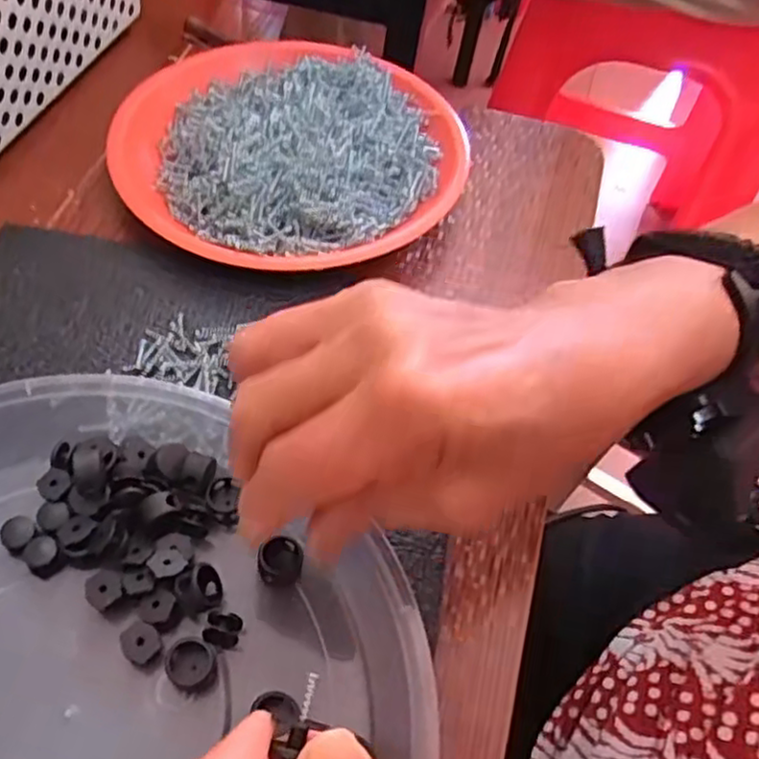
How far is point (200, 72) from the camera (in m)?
0.368
